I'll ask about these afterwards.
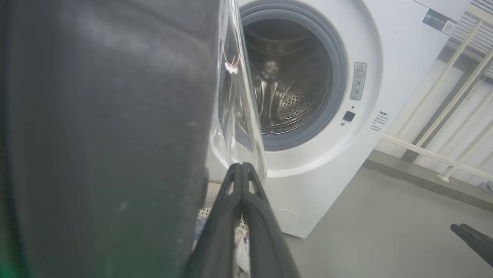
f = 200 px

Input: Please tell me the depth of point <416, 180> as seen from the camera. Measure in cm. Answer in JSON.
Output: {"result_cm": 132.1}
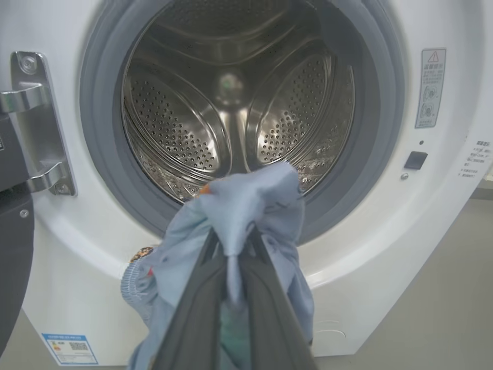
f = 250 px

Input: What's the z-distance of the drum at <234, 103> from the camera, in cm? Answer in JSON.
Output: {"result_cm": 54.7}
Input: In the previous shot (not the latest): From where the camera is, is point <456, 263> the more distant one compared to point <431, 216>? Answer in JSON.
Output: {"result": false}
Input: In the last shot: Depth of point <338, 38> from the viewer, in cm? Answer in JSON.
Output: {"result_cm": 23.6}
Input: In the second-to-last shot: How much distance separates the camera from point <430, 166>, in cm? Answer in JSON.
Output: {"result_cm": 144.3}
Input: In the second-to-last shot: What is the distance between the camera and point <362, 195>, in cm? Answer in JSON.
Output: {"result_cm": 105.0}
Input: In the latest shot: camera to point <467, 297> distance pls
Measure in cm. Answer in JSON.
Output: {"result_cm": 74.7}
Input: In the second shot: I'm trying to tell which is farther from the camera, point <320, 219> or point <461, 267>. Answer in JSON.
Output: {"result": "point <461, 267>"}
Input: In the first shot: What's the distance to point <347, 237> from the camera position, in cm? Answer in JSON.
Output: {"result_cm": 76.6}
